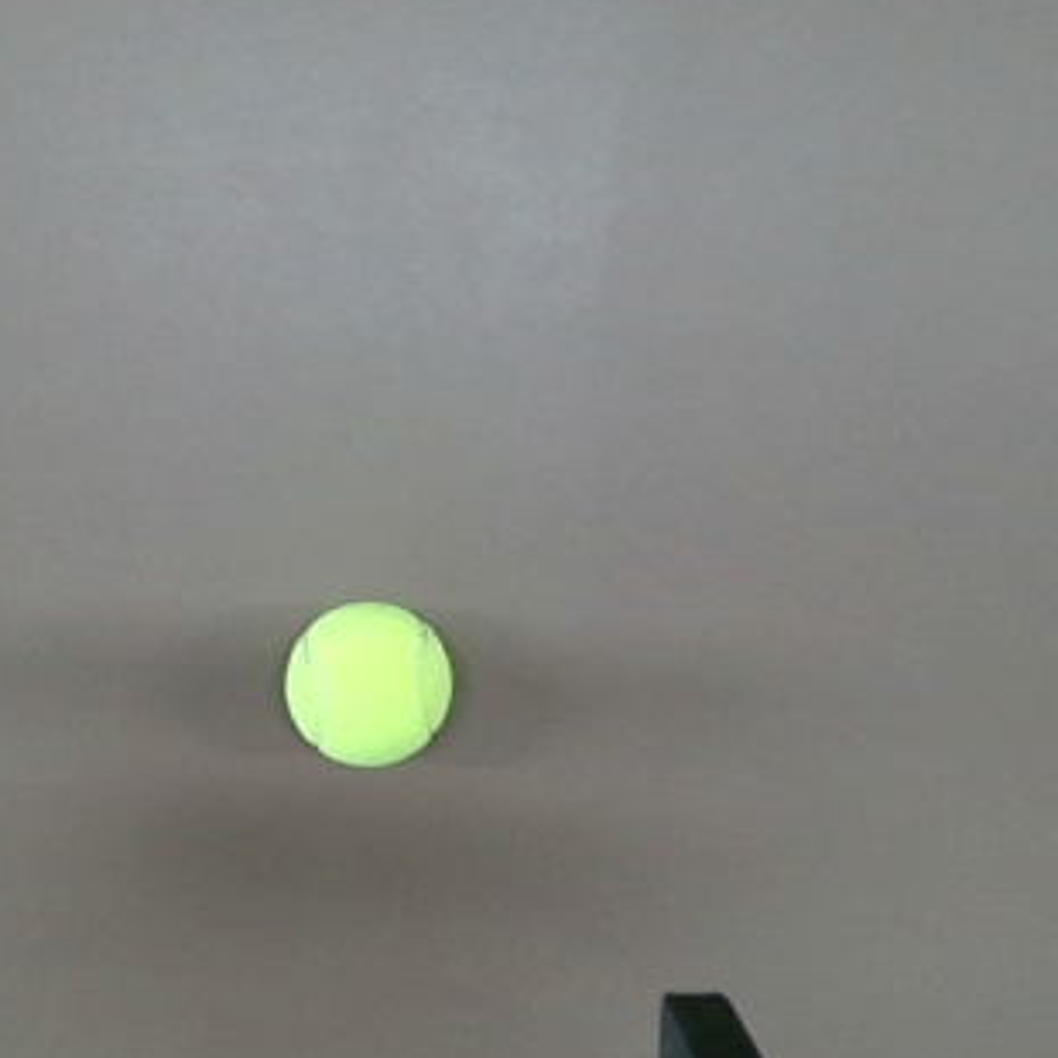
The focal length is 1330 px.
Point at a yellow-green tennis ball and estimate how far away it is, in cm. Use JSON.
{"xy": [371, 669], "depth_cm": 50.9}
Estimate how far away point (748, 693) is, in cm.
55.3
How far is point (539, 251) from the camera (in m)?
0.53
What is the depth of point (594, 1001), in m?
0.57
